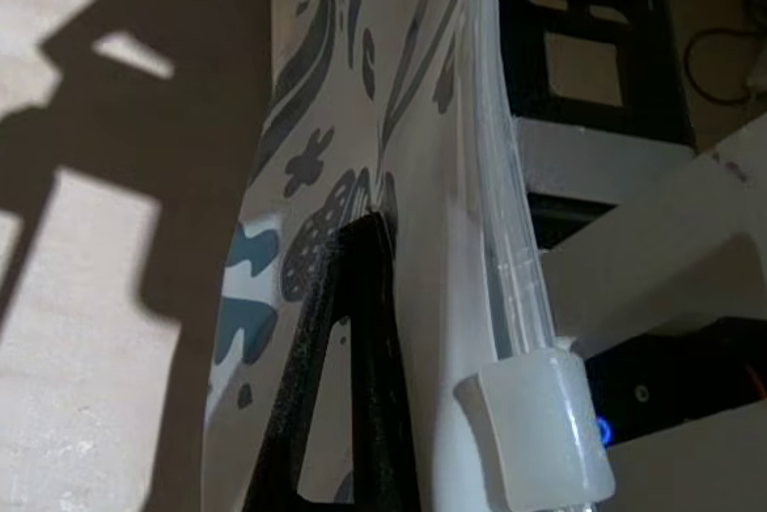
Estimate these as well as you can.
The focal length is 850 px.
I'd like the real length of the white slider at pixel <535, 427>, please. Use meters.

0.012 m

